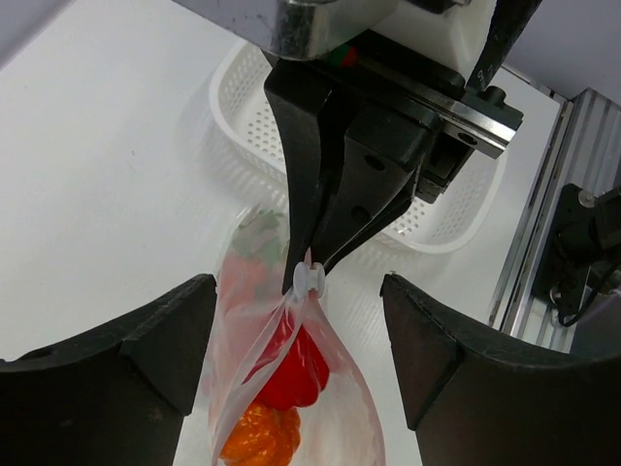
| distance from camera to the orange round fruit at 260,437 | 29.0 cm |
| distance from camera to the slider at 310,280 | 17.2 cm |
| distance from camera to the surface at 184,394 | 11.2 cm |
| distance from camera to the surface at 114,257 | 43.3 cm |
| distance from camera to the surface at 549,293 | 52.6 cm |
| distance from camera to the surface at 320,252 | 17.3 cm |
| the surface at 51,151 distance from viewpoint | 45.1 cm |
